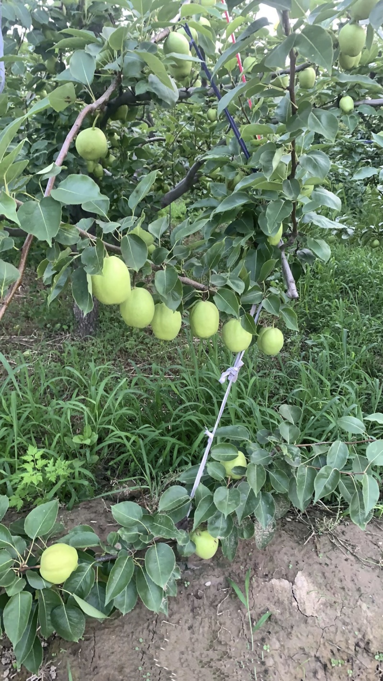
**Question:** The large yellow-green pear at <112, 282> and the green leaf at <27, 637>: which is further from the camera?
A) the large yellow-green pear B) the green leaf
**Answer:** B)

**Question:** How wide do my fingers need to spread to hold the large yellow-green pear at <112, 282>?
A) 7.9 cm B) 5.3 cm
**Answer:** A)

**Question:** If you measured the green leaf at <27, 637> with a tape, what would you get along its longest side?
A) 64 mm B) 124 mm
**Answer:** B)

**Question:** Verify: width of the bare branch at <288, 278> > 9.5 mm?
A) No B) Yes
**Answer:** B)

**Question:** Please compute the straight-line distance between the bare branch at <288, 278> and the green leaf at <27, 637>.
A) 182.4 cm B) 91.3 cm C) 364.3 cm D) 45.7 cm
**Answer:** B)

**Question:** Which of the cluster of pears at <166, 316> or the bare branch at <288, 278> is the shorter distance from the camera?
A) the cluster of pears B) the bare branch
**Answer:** A)

